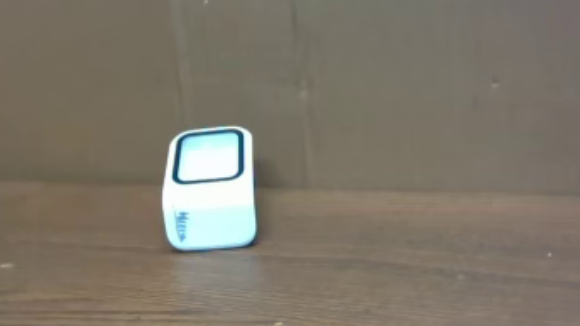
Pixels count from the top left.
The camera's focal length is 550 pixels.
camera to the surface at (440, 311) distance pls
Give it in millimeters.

424mm

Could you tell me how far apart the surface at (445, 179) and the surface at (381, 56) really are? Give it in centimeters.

15.2cm

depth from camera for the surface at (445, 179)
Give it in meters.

0.625m

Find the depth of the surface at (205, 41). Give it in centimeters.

64.4cm

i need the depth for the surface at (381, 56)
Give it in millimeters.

597mm

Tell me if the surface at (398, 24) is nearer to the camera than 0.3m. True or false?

false

